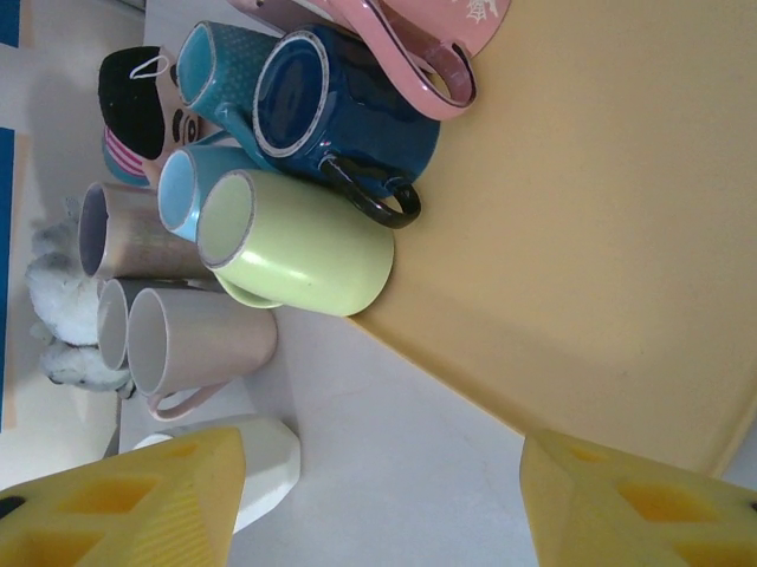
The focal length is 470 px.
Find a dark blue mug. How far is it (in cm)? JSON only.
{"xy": [332, 123], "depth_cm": 24.4}
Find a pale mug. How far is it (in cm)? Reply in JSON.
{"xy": [193, 339], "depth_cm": 33.9}
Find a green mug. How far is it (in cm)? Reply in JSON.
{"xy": [282, 241], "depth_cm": 25.3}
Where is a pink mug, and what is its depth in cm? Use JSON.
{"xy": [414, 36], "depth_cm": 24.6}
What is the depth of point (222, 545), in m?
0.084
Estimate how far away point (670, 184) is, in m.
0.204
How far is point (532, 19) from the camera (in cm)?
25.0
